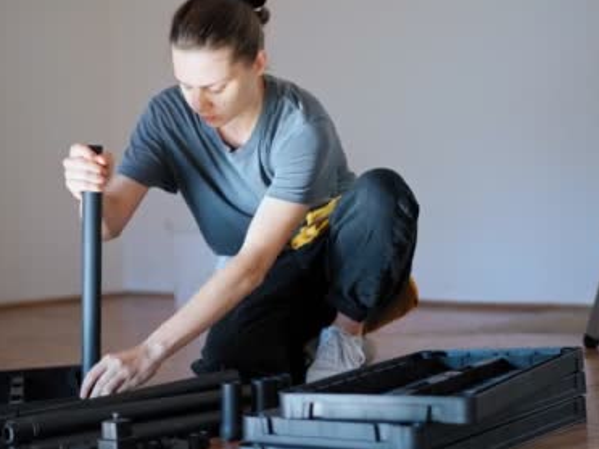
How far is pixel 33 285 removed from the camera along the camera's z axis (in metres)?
4.56

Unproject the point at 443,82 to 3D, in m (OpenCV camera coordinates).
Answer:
(0.47, -0.47, 4.11)

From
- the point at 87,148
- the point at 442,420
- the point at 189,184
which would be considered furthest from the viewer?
the point at 189,184

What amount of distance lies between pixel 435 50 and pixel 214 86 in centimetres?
225

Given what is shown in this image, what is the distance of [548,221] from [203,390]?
2123 mm

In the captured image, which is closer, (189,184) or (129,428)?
(129,428)

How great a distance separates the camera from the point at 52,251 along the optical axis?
15.2 ft

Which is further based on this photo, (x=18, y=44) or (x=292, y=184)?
(x=18, y=44)

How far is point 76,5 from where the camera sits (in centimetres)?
466

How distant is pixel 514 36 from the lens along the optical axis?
3.95m

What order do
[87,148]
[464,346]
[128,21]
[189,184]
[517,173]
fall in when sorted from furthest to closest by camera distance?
[128,21] > [517,173] > [464,346] > [189,184] > [87,148]

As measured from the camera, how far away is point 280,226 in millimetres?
2037

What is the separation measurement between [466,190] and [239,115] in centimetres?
203

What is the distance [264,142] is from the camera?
220 centimetres

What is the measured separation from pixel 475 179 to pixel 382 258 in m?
1.81

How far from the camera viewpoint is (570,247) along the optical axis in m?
3.88

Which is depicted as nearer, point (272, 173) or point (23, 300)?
point (272, 173)

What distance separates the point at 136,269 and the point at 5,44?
100 centimetres

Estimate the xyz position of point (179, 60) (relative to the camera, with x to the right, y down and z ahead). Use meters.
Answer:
(-0.19, -0.26, 1.98)

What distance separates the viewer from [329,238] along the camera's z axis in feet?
7.86

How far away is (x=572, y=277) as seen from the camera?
388 cm

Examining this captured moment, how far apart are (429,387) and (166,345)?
1.32 ft

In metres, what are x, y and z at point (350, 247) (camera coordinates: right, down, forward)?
(0.10, 0.04, 2.35)
